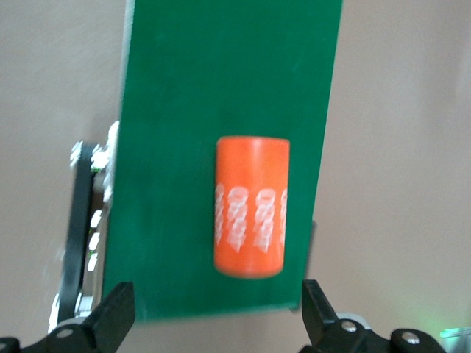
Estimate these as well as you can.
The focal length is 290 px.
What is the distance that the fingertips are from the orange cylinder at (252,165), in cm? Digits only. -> 7.4
